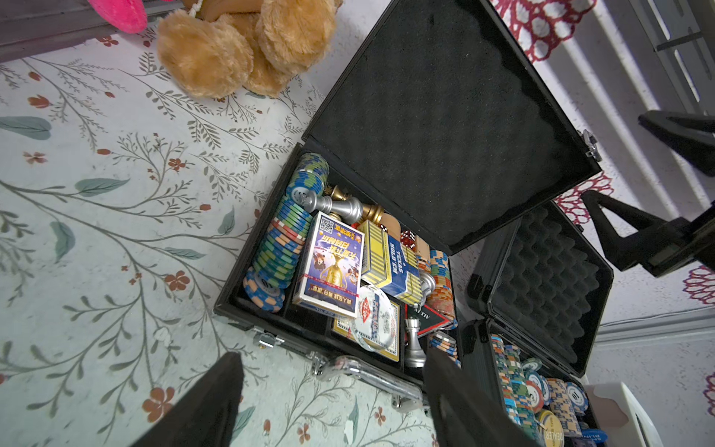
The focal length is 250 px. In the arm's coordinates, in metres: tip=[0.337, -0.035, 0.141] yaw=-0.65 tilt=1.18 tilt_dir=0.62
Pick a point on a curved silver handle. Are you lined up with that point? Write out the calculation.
Curved silver handle: pixel (346, 365)
Going straight down, the gripper lands at: (235, 385)
Gap right in the image ≈ 0.067 m
Gap up in the image ≈ 0.012 m
Image right, in the arm's axes = (cos(yaw), sin(yaw)) = (cos(-0.65), sin(-0.65)) = (0.796, -0.605)
Image up, in the arm's axes = (-sin(yaw), cos(yaw)) = (0.605, 0.796)
Move = gap right × image right + gap up × image up = 0.067 × (0.796, -0.605) + 0.012 × (0.605, 0.796) = (0.061, -0.031) m
New position = tip + move = (0.337, -0.035) + (0.061, -0.031) = (0.398, -0.066) m
Length of the move = √(0.061² + (-0.031)²) = 0.068 m
Lined up (within 0.02 m)? 0.068 ≥ 0.02, so no
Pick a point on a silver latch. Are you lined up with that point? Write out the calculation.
Silver latch: pixel (589, 154)
Going straight down, the gripper lands at: (235, 385)
Gap right in the image ≈ 0.272 m
Gap up in the image ≈ 0.202 m
Image right, in the arm's axes = (cos(yaw), sin(yaw)) = (cos(-0.65), sin(-0.65)) = (0.796, -0.605)
Image up, in the arm's axes = (-sin(yaw), cos(yaw)) = (0.605, 0.796)
Move = gap right × image right + gap up × image up = 0.272 × (0.796, -0.605) + 0.202 × (0.605, 0.796) = (0.339, -0.004) m
New position = tip + move = (0.337, -0.035) + (0.339, -0.004) = (0.676, -0.039) m
Length of the move = √(0.339² + (-0.004)²) = 0.339 m
Lined up (within 0.02 m)? 0.339 ≥ 0.02, so no
